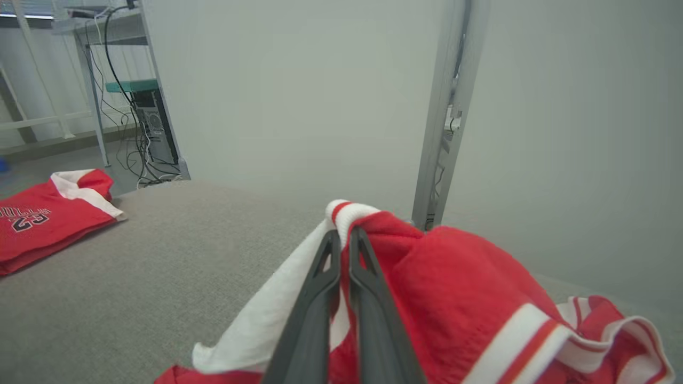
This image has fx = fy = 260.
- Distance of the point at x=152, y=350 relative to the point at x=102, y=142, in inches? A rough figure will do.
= 71
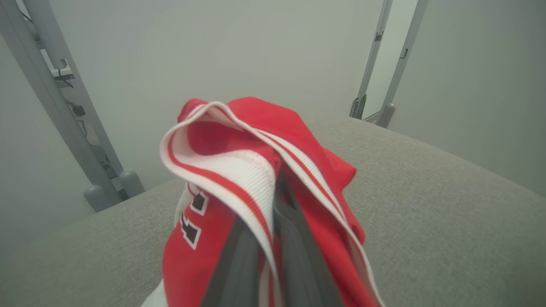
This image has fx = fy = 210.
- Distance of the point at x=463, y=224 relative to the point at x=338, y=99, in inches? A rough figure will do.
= 29
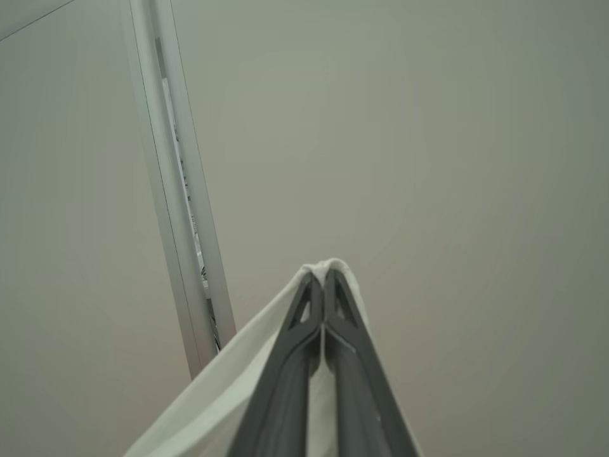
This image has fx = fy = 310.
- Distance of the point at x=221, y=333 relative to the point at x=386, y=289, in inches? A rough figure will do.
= 9
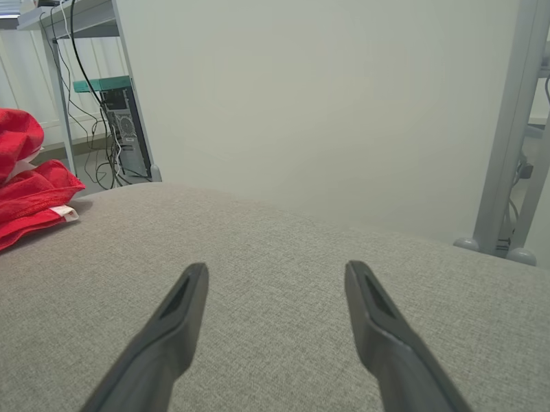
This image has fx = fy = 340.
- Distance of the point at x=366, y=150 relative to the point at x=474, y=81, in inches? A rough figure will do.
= 7
